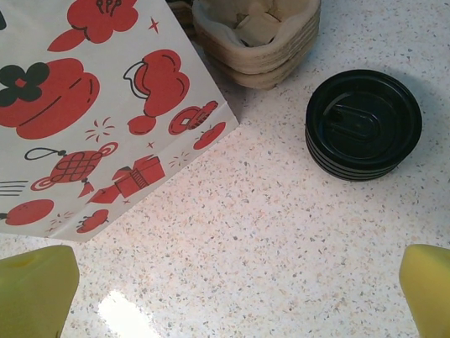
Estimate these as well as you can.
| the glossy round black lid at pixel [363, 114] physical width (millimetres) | 88 |
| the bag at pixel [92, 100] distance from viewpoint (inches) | 8.2 |
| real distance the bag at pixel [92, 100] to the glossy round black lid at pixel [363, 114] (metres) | 0.216 |
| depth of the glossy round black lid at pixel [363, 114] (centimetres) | 28.4 |
